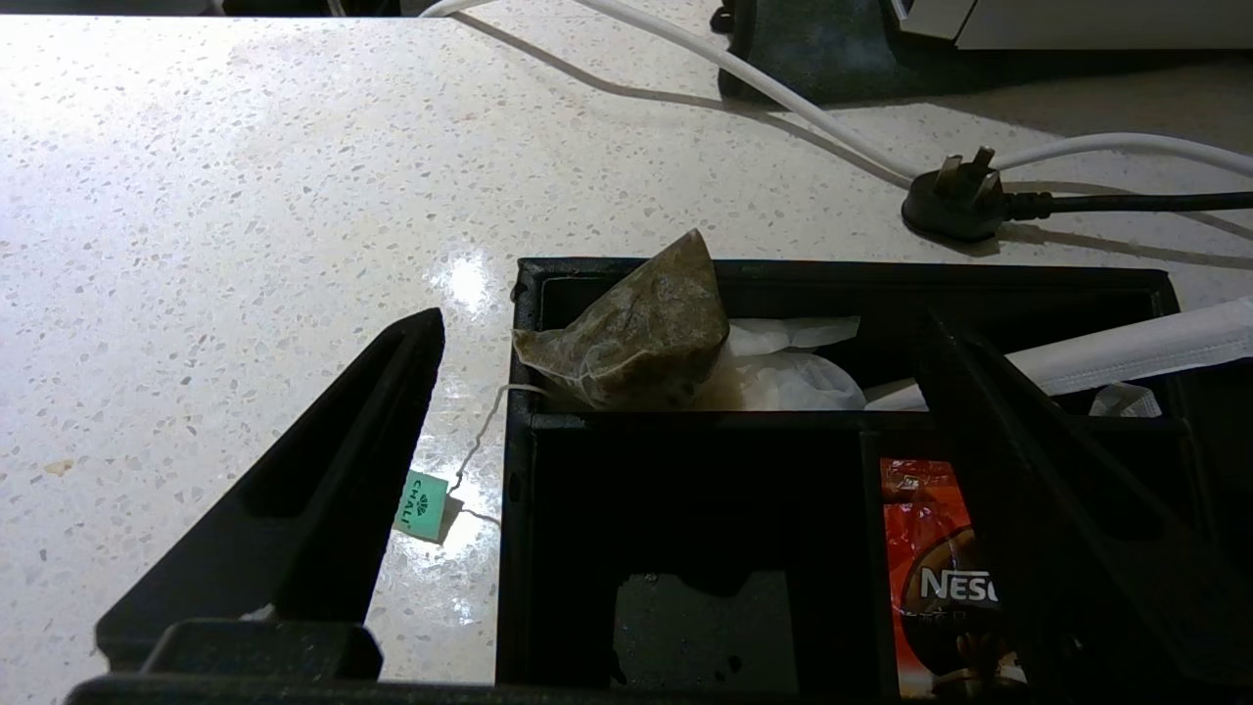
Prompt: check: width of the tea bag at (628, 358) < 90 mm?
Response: yes

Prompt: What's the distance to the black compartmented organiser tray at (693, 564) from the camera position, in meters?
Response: 0.199 m

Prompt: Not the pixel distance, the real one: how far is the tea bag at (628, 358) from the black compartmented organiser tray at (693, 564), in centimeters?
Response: 9.8 cm

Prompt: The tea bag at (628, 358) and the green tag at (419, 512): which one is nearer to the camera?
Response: the tea bag

